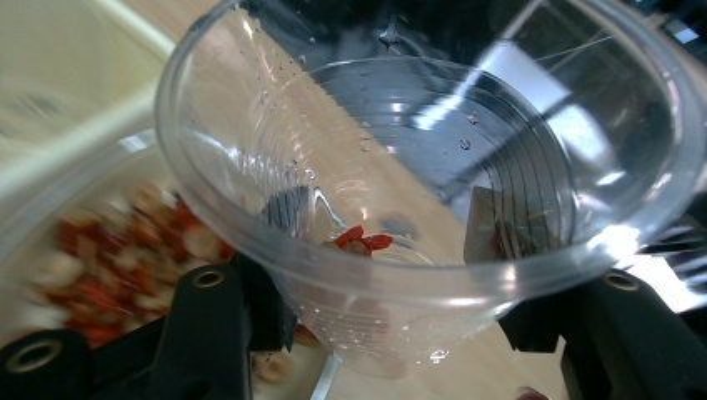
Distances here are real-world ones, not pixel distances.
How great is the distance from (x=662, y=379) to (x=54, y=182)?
0.637 feet

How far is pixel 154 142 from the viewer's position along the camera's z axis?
0.18m

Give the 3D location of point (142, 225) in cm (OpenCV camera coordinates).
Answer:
(-9.1, 1.1, 15.7)

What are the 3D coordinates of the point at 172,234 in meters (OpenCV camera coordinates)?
(-0.077, 0.015, 0.155)

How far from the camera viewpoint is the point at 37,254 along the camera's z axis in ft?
0.48

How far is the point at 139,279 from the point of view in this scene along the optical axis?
14.5cm

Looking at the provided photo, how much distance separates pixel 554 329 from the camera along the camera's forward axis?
0.07 meters

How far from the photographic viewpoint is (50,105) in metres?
0.28

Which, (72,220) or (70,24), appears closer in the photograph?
(72,220)

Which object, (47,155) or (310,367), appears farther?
(310,367)

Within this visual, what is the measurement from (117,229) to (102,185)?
0.03 m

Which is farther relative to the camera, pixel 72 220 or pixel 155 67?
pixel 155 67

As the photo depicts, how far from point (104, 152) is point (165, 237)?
49 mm

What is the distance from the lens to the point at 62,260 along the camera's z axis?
0.493 feet

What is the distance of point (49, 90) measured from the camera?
0.882 ft

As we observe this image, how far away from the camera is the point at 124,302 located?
0.15m

